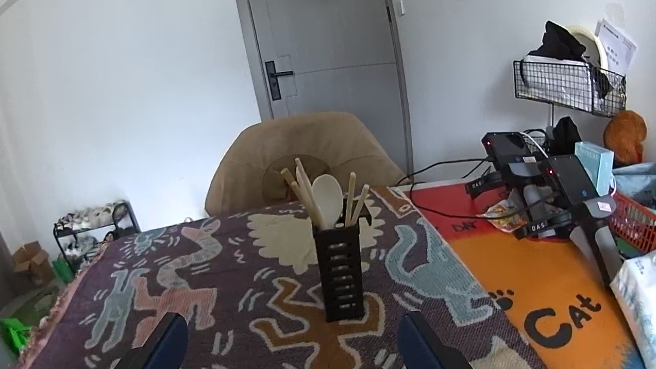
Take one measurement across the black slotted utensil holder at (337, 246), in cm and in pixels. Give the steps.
True size ~ 4.6 cm
Opposite edges: (318, 269), (361, 265)
Size in pixels = sqrt((361 - 318)**2 + (269 - 265)**2) = 43 px
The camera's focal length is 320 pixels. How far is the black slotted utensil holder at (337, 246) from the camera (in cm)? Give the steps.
Distance from the camera = focal length * true size / size in pixels = 320 * 4.6 / 43 = 34.2 cm
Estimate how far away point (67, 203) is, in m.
1.97
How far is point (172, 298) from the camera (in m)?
0.46
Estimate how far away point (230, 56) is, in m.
1.60
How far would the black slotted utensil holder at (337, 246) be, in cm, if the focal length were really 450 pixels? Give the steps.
Distance from the camera = focal length * true size / size in pixels = 450 * 4.6 / 43 = 48.1 cm
